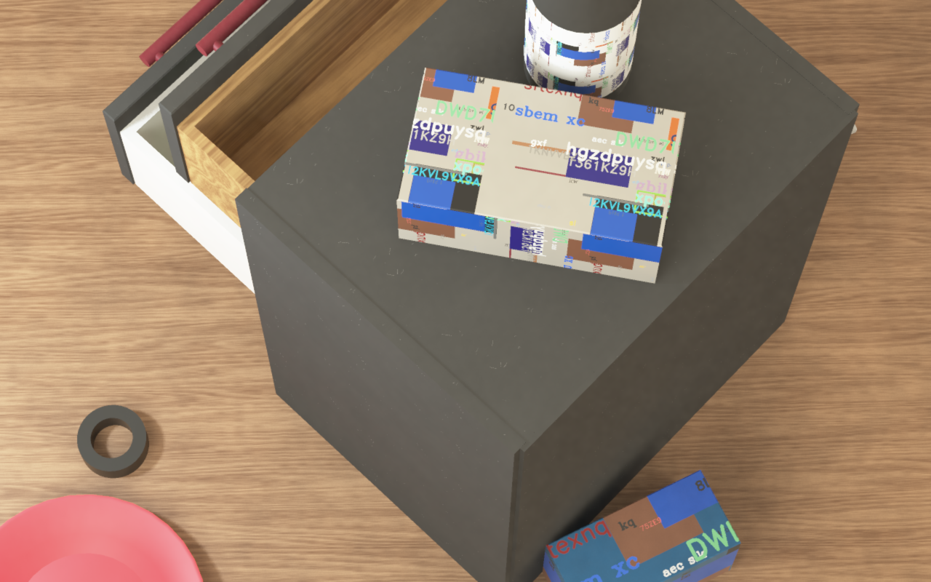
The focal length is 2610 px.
Query: Sanity check: how long is the box at (539, 174) really?
(a) 0.31 m
(b) 0.16 m
Result: (b) 0.16 m
Query: What would you say the width of the box at (539, 174) is?
(a) 0.11 m
(b) 0.06 m
Result: (a) 0.11 m
Query: In the actual world, the roll of tape at (105, 420) is how far from the box at (539, 174)?
(a) 0.16 m
(b) 0.30 m
(c) 0.55 m
Result: (c) 0.55 m
